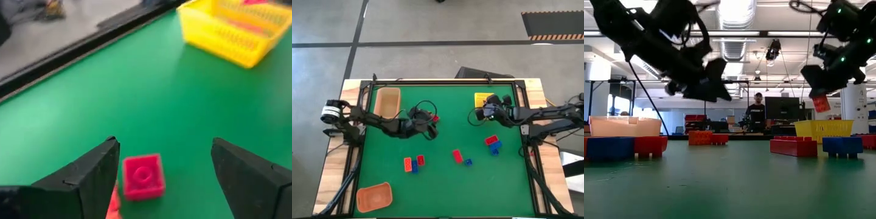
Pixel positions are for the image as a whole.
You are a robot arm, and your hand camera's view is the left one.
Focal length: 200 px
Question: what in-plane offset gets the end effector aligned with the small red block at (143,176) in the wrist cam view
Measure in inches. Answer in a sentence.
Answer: The move is 0.6 inches left and 2.5 inches down.

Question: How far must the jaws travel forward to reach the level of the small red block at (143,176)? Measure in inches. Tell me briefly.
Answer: Close to 2.1 inches.

